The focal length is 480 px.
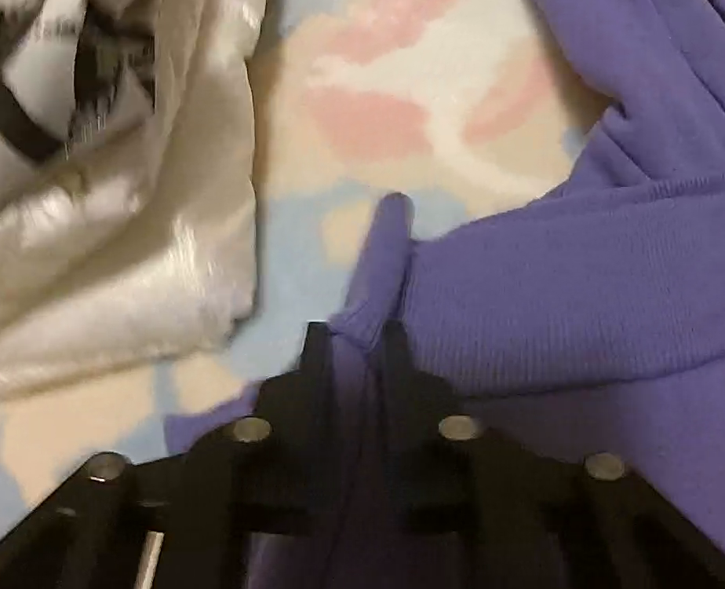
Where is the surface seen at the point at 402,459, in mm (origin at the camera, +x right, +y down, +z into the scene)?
(7, 29, 82)

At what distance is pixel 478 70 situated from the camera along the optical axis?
20.8 centimetres

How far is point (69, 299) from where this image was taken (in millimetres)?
161

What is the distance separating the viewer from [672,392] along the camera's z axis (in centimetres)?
12.4

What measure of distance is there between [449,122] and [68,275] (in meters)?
0.167

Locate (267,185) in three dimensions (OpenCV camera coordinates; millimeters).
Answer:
(-42, -47, 206)

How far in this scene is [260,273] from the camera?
19.0cm

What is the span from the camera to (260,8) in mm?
213

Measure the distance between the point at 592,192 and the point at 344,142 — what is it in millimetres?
108

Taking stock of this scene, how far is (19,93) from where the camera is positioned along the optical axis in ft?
0.317

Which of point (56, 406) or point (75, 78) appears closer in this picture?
point (75, 78)

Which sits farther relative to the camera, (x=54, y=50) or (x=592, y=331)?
(x=592, y=331)

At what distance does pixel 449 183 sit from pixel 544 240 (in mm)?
52

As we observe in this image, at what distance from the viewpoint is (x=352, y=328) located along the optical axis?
0.138 meters

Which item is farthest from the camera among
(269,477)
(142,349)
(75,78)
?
(142,349)

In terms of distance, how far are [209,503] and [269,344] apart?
0.112 metres

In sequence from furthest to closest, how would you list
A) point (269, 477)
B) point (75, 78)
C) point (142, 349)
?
1. point (142, 349)
2. point (75, 78)
3. point (269, 477)

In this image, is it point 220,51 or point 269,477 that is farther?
point 220,51

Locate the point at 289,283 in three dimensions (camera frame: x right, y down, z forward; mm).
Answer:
(-28, -4, 185)

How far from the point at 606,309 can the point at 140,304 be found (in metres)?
0.156

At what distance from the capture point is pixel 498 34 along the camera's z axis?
0.215m

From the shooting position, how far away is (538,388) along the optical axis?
13.2 centimetres

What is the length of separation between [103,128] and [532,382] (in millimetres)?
143
